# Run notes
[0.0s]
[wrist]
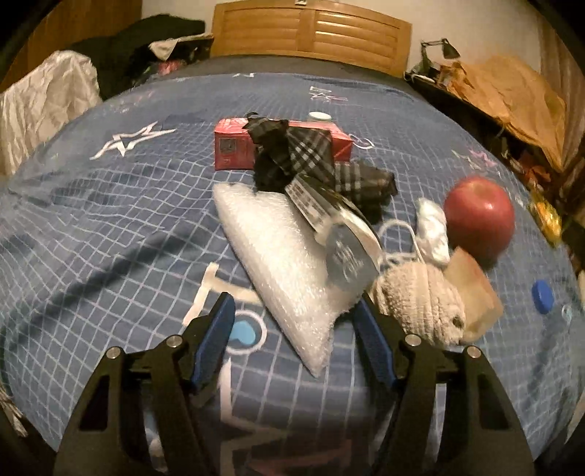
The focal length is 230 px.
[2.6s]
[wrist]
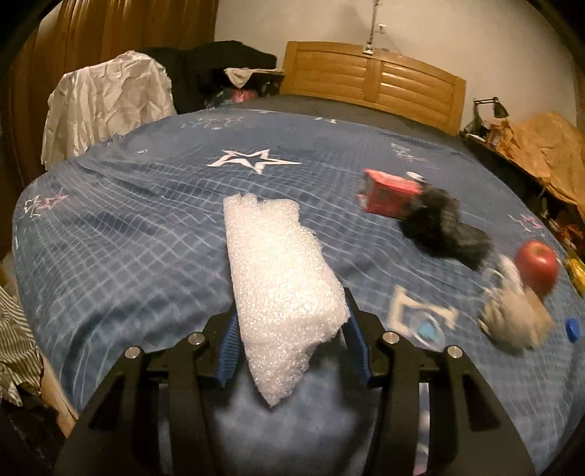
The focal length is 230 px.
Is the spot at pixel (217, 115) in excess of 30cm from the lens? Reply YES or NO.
YES
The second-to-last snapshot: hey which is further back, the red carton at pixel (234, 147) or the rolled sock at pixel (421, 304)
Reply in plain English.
The red carton.
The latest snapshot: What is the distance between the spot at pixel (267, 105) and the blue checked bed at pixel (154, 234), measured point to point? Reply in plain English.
115.8cm
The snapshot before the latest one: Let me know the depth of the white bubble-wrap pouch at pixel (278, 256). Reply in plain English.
Around 10.5cm.
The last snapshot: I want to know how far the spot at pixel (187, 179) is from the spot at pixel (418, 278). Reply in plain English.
approx 28.9cm
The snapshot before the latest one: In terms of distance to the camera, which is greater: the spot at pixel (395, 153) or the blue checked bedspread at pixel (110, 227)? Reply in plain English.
That's the spot at pixel (395, 153).
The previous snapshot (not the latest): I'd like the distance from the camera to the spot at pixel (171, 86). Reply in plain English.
I'd estimate 54.6cm.
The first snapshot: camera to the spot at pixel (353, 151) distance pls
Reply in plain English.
25.4cm or so.
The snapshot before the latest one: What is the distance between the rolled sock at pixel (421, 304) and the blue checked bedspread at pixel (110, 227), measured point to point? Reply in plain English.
About 21.5cm, straight-line.
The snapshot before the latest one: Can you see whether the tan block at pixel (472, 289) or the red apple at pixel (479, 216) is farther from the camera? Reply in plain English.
The red apple is deeper.
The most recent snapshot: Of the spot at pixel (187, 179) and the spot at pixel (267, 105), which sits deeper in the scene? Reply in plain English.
The more distant is the spot at pixel (267, 105).
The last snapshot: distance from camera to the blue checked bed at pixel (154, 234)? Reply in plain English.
Somewhere near 17.2cm.
